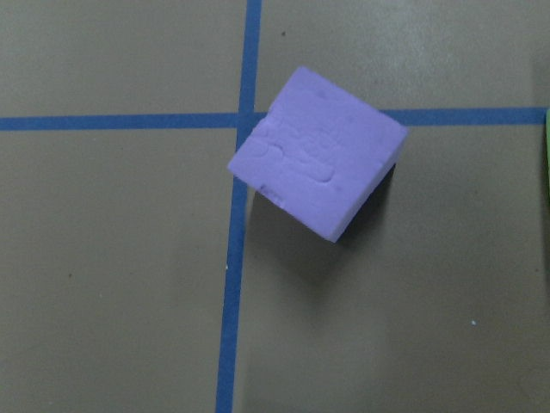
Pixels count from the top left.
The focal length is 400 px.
### Please determine how far apart pixel (49, 116) and pixel (483, 190) are.
[a] 175 cm
[b] 28 cm
[c] 51 cm
[d] 95 cm
b

### Please determine how far apart pixel (21, 66) and pixel (187, 188) are.
[a] 23 cm
[b] 16 cm
b

### Please determine how far apart pixel (73, 190) and pixel (261, 235) are.
[a] 13 cm
[b] 72 cm
[c] 23 cm
[d] 41 cm
a

### Find the depth of pixel (187, 188).
[a] 37 cm
[b] 25 cm
b

### depth of pixel (261, 235)
[a] 14 cm
[b] 23 cm
[c] 8 cm
b

### Is pixel (49, 116) more remote from the camera than pixel (261, 278)?
[a] Yes
[b] No
a

### Tell me the depth offset from pixel (483, 190) to pixel (21, 66).
[a] 10 cm
[b] 7 cm
[c] 5 cm
[d] 14 cm
b

